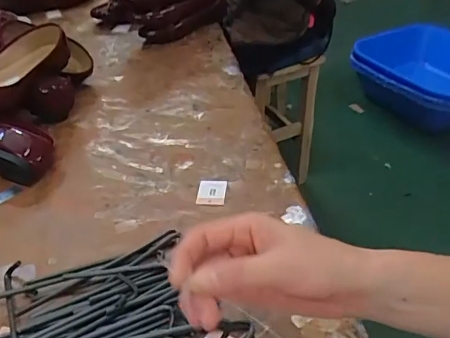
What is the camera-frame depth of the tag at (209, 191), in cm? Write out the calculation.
Opposite edges: (197, 193), (226, 193)
Actual span across the view ≈ 4.0 cm
Apparent span = 226 − 197 = 29 px
Focal length ≈ 470 px
Distance from the camera = focal length × actual span / apparent span = 470 × 4.0 / 29 = 64.8 cm
